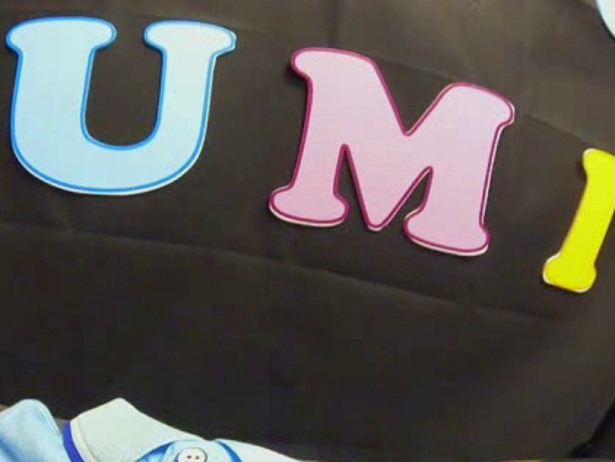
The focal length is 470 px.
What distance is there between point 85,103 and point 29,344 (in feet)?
1.426

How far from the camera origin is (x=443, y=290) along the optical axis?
0.740 metres

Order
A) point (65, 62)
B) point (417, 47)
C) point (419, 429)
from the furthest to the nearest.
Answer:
point (419, 429), point (417, 47), point (65, 62)

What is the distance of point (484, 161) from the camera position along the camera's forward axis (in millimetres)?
712

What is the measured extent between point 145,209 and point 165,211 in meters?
0.029

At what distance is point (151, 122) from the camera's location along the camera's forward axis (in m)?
0.599

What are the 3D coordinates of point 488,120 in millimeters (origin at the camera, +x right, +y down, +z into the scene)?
(299, -214, 701)

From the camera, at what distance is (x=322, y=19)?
626 mm

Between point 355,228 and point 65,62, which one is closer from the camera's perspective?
point 65,62

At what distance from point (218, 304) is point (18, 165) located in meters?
0.376

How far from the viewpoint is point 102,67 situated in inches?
22.47

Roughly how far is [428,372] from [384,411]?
111mm

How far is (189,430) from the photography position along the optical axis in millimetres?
705

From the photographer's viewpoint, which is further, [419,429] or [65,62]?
[419,429]

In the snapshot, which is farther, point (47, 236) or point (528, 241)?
point (528, 241)

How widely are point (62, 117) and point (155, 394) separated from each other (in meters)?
0.510

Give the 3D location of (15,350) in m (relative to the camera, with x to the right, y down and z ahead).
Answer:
(-0.458, 0.204, 0.616)

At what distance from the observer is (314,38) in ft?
2.069

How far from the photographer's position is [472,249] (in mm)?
736

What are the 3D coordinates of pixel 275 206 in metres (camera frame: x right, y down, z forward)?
(-0.044, -0.039, 0.666)

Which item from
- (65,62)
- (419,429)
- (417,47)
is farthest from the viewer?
(419,429)

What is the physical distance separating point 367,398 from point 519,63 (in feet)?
2.342

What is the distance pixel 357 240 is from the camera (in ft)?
2.291
